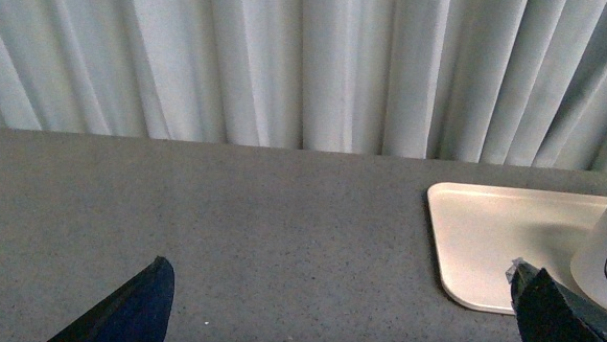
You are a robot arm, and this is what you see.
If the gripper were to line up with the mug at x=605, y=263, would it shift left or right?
Right
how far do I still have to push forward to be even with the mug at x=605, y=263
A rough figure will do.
22 centimeters
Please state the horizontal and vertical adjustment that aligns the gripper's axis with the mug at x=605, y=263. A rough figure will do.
Right 27 centimeters, then down 18 centimeters
